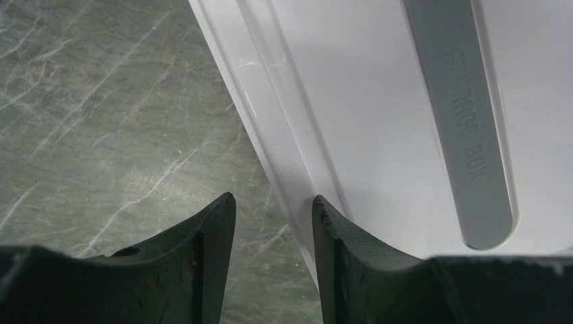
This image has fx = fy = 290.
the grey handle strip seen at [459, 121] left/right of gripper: right
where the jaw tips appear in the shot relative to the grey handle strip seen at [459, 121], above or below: below
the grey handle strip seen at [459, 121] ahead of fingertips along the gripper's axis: 34 millimeters
